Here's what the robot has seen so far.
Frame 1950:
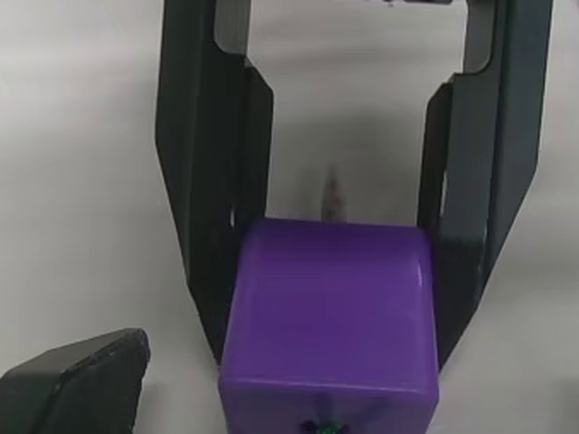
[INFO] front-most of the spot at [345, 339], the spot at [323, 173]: spot at [345, 339]
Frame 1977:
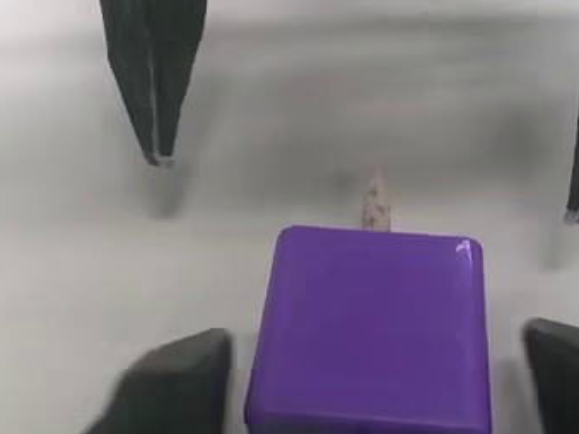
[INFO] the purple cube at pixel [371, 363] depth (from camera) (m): 0.082
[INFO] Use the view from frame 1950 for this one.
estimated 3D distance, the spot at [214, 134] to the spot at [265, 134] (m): 0.016
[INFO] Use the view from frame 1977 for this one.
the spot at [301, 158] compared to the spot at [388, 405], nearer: spot at [388, 405]
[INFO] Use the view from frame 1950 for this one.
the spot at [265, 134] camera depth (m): 0.119
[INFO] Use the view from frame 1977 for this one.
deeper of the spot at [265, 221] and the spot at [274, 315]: spot at [265, 221]
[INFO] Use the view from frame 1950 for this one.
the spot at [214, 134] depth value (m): 0.105
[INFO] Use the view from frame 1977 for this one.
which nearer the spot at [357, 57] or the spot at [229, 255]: spot at [229, 255]
